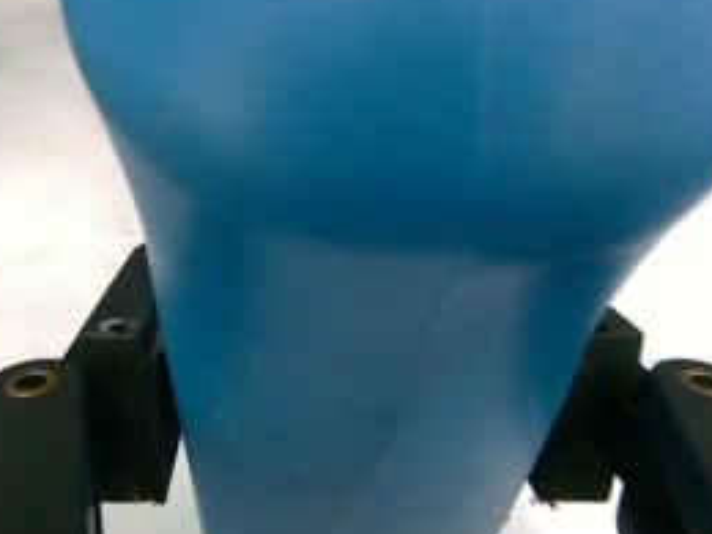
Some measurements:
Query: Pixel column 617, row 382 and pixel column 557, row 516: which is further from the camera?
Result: pixel column 557, row 516
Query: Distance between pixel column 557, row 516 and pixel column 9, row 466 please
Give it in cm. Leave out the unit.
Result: 21.3
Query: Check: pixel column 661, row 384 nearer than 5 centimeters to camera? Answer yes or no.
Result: no
